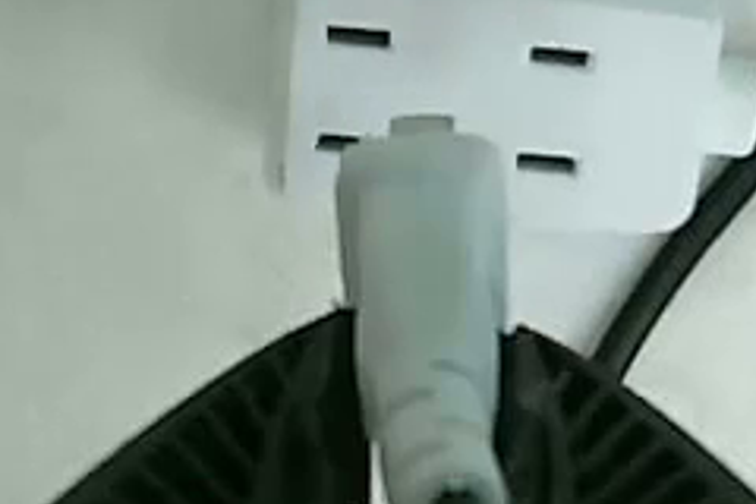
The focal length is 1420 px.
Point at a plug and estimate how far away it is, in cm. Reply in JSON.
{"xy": [420, 275], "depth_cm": 12.9}
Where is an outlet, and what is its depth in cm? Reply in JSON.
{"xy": [511, 23], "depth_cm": 16.4}
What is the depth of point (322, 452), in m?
0.122
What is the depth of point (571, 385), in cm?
12.6
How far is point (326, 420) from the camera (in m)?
0.123
